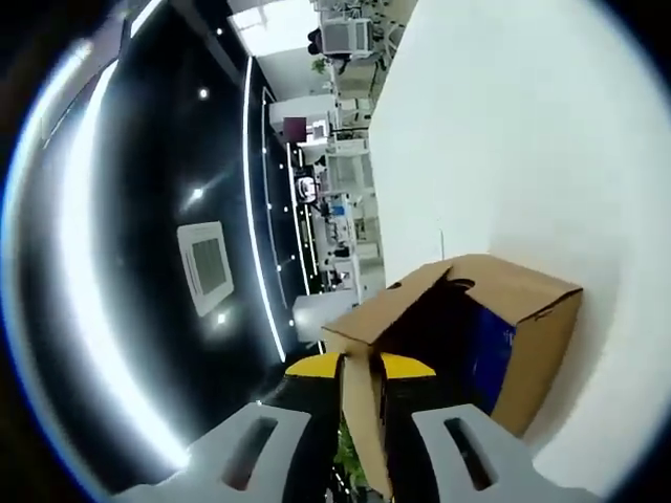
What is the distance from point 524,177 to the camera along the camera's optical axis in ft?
0.513

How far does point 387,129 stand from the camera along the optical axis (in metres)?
0.592

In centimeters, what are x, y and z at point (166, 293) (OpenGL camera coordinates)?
(-177.6, -36.5, -152.2)

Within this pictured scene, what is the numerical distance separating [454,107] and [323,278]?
6099mm

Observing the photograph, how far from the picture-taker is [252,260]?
3.603 metres

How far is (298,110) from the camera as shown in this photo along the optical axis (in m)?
5.165

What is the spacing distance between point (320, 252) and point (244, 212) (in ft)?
9.390

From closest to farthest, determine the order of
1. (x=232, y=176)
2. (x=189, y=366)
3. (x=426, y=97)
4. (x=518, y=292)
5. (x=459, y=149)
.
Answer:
(x=518, y=292)
(x=459, y=149)
(x=426, y=97)
(x=189, y=366)
(x=232, y=176)

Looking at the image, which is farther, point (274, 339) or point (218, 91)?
point (274, 339)

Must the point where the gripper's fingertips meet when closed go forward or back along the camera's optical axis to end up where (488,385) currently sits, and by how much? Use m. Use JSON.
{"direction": "forward", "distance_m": 0.032}

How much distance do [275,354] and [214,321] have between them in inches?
71.78

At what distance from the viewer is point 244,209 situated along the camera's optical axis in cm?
352.4

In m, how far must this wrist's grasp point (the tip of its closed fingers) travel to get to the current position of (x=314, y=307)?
5.794

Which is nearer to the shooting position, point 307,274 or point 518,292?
point 518,292

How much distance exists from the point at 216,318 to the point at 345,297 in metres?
3.717

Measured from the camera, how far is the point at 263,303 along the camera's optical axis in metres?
3.757

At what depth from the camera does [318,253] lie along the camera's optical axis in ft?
20.059

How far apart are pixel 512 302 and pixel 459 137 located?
23.9 centimetres

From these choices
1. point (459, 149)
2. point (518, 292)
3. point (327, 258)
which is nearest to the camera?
point (518, 292)

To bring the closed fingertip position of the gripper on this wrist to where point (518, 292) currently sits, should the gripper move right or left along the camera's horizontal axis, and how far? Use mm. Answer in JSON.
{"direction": "right", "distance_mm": 114}

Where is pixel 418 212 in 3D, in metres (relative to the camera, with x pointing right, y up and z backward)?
(0.148, 0.098, -0.477)

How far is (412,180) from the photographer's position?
0.482 meters

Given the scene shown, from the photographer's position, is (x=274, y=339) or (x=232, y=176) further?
(x=274, y=339)

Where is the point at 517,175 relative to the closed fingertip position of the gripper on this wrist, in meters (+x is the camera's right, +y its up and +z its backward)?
(0.153, 0.136, -0.038)

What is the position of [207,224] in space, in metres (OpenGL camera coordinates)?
(-1.745, 0.369, -2.216)

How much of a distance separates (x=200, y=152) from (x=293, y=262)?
4077 millimetres

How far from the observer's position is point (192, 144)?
200.5 cm
